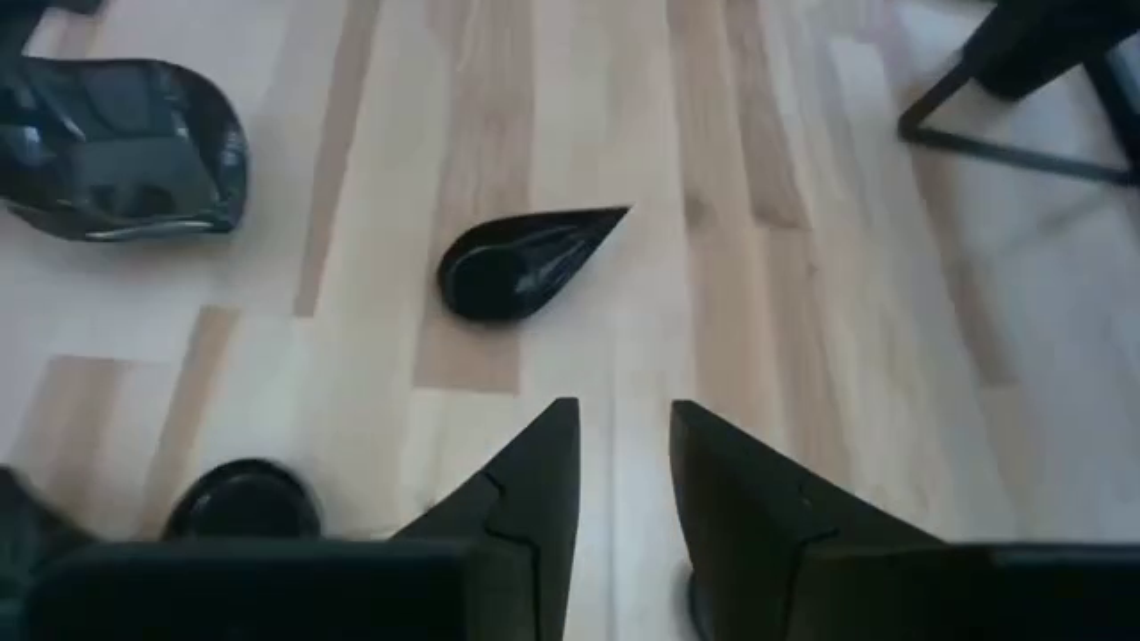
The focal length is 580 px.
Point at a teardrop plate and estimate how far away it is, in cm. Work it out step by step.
Position in the image: (519, 264)
Endpoints: (528, 214), (541, 307)
Span in the image = √((541 − 528)² + (307 − 214)²) = 94 px
Physical span ≈ 4.5 cm
Depth = focal length × physical span ÷ span in the image = 580 × 4.5 ÷ 94 = 27.8 cm
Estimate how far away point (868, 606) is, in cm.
4.8
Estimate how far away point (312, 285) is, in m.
0.253
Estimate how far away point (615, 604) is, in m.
0.231
